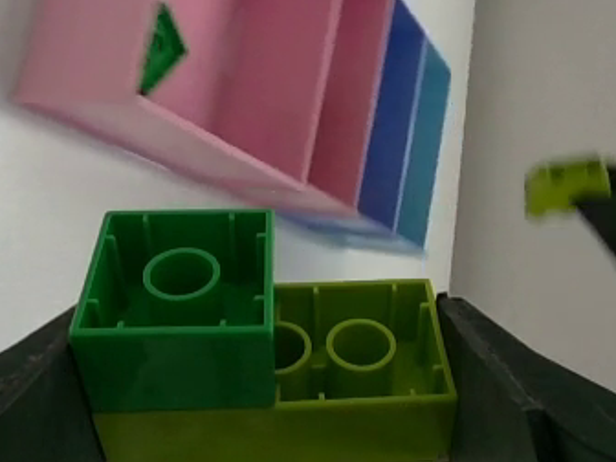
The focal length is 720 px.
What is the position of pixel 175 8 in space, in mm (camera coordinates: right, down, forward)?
(-75, -126, 405)

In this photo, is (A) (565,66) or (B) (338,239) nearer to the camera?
(B) (338,239)

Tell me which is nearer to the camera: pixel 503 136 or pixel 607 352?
pixel 607 352

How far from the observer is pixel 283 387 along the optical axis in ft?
0.423

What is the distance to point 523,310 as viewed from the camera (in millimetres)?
921

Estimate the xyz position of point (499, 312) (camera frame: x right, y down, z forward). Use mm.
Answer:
(249, 106, 935)

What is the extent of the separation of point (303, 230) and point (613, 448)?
19.53 inches

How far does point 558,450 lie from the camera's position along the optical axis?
0.078 m

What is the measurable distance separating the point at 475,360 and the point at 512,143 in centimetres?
86.3

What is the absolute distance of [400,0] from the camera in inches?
20.24

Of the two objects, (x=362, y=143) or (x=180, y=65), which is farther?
(x=362, y=143)

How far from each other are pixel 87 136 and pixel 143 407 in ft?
0.858

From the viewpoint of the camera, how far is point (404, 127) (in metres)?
0.553

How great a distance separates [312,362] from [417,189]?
0.490 meters

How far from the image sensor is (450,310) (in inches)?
5.26

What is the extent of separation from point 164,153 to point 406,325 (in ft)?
0.837

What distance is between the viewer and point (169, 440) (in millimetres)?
128

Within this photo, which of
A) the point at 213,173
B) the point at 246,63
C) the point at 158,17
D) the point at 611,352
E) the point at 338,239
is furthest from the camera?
the point at 611,352

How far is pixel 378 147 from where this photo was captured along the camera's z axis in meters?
0.559

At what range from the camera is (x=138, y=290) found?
13.7 cm

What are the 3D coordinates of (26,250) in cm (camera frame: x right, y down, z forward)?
(-13.0, 0.9, 33.1)

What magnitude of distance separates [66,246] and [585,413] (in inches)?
12.14

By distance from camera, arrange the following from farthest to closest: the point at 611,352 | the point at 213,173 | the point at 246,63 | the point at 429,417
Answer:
the point at 611,352, the point at 246,63, the point at 213,173, the point at 429,417
